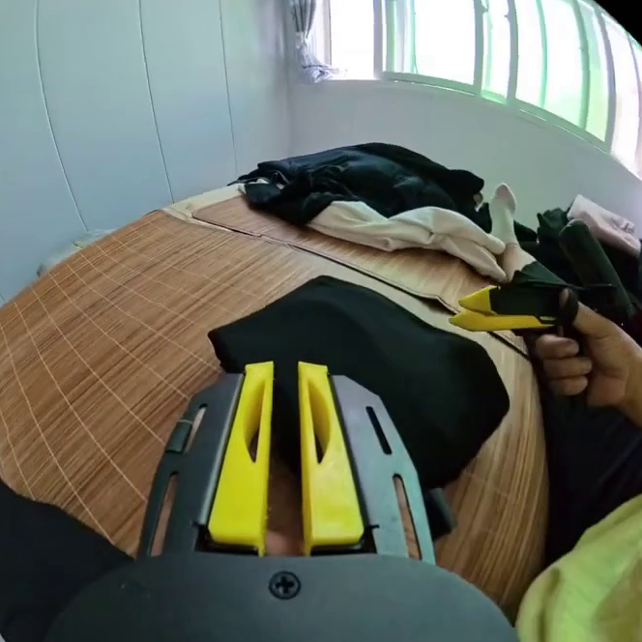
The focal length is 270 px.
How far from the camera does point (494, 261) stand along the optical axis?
669 mm

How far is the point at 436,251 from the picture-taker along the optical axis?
0.742 m

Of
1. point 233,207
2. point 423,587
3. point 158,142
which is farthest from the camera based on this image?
point 158,142

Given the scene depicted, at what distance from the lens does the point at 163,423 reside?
30.4 centimetres

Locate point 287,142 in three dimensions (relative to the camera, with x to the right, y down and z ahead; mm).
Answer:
(-232, -1526, 2085)

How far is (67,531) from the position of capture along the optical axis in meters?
0.162

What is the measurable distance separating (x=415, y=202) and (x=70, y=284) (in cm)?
104.1

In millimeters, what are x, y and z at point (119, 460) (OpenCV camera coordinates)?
(-256, 169, 253)

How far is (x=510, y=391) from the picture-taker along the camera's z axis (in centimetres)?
39.6

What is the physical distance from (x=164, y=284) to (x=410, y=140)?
1909 mm

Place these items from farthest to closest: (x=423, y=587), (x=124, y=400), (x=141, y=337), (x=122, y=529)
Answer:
1. (x=141, y=337)
2. (x=124, y=400)
3. (x=122, y=529)
4. (x=423, y=587)

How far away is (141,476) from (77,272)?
67.7cm

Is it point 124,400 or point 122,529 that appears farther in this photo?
point 124,400

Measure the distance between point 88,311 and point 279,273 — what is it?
1.458ft

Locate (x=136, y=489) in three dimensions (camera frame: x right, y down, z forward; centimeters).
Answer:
(-21.7, 19.3, 23.2)

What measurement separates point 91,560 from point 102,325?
0.439 metres

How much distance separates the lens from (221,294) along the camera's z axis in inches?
20.55

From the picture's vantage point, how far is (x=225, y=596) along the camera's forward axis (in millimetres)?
32

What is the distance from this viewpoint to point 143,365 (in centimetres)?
37.5

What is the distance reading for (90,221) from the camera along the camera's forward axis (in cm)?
108.0

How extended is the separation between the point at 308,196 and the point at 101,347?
2.148 feet

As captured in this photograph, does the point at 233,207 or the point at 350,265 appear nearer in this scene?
the point at 350,265

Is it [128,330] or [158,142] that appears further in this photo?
[158,142]
